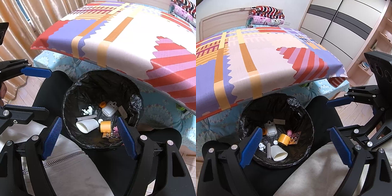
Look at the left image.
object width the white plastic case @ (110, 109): 6.9 cm
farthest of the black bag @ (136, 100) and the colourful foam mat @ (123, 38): the black bag
